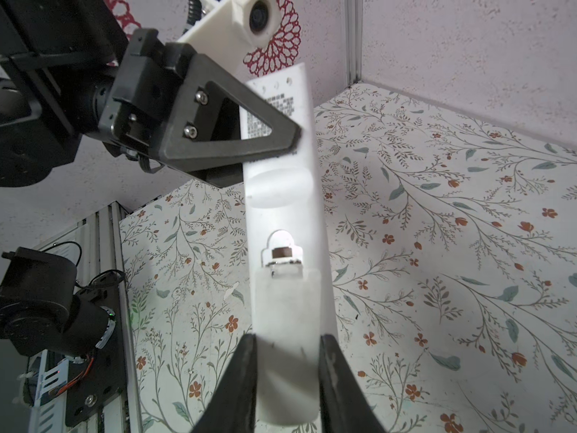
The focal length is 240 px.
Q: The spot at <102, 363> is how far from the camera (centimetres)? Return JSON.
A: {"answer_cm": 32.9}
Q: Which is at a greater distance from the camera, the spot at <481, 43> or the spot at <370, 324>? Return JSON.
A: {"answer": "spot at <481, 43>"}
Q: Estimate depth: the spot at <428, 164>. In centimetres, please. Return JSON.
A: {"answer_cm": 43.1}
